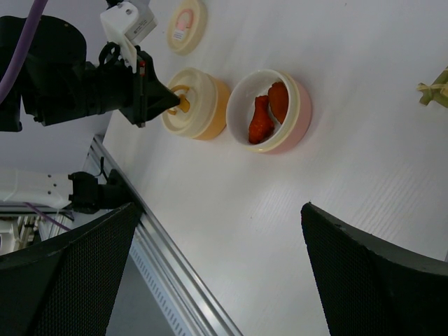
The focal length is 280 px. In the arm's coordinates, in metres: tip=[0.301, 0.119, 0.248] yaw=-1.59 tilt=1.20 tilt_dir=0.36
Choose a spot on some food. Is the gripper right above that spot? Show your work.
Food: pixel (262, 125)
Spot straight below the gripper: (354, 214)
Error right in the picture ~ -0.102 m
Error up in the picture ~ 0.121 m
Picture right, in the arm's axes = (cos(yaw), sin(yaw)) = (cos(-1.59), sin(-1.59)) = (-0.019, -1.000)
Picture up, in the arm's axes = (-sin(yaw), cos(yaw)) = (1.000, -0.019)
Move = error right * picture right + error up * picture up = -0.102 * (-0.019, -1.000) + 0.121 * (1.000, -0.019) = (0.123, 0.100) m
Goal = tip + move = (0.301, 0.119) + (0.123, 0.100) = (0.424, 0.219) m
Length of the move = sqrt(0.123**2 + 0.100**2) = 0.159 m
Lined up (within 0.02 m)? 0.159 >= 0.02, so no
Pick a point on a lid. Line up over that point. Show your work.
Lid: pixel (187, 120)
Spot straight below the gripper: (354, 214)
Error right in the picture ~ -0.231 m
Error up in the picture ~ 0.152 m
Picture right, in the arm's axes = (cos(yaw), sin(yaw)) = (cos(-1.59), sin(-1.59)) = (-0.019, -1.000)
Picture up, in the arm's axes = (-sin(yaw), cos(yaw)) = (1.000, -0.019)
Move = error right * picture right + error up * picture up = -0.231 * (-0.019, -1.000) + 0.152 * (1.000, -0.019) = (0.156, 0.228) m
Goal = tip + move = (0.301, 0.119) + (0.156, 0.228) = (0.457, 0.347) m
Length of the move = sqrt(0.156**2 + 0.228**2) = 0.276 m
Already lined up (within 0.02 m)? 0.276 >= 0.02, so no
